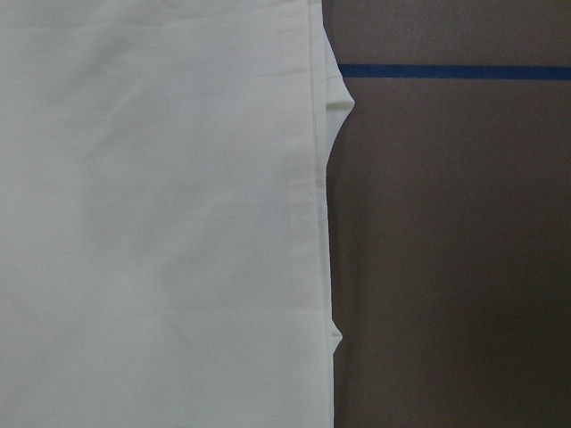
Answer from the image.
depth reading for the surface at (194, 191): 289 millimetres.
camera depth of the surface at (301, 242): 287 millimetres.
distance the surface at (301, 242) to the surface at (214, 81): 131 millimetres.
the surface at (54, 129) depth from viewpoint: 297 millimetres.
the surface at (214, 81) depth estimate: 297 millimetres.
true distance the surface at (54, 129) to the surface at (194, 191): 112 millimetres.
measured depth of the surface at (189, 316): 284 millimetres.
